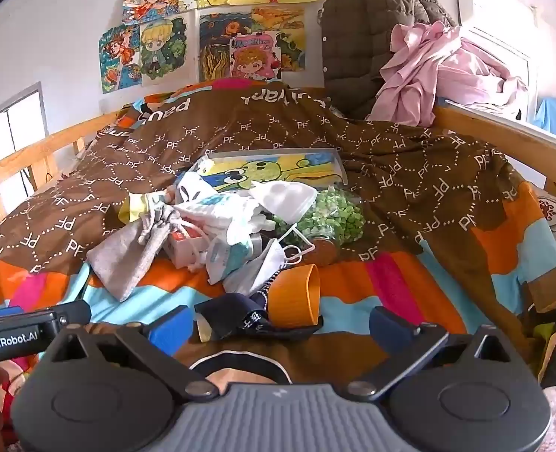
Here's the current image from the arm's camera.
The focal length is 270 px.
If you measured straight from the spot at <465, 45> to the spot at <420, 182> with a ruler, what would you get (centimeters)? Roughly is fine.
My estimate is 57 cm.
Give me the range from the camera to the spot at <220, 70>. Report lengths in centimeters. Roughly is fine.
Estimated at 120 cm.
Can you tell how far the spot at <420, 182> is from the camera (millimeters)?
Depth: 468 mm.
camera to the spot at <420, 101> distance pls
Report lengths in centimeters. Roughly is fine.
Approximately 58 cm.
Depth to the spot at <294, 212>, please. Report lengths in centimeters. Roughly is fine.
The camera is 38 cm from the spot at <294, 212>.
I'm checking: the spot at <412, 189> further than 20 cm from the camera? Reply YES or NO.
YES
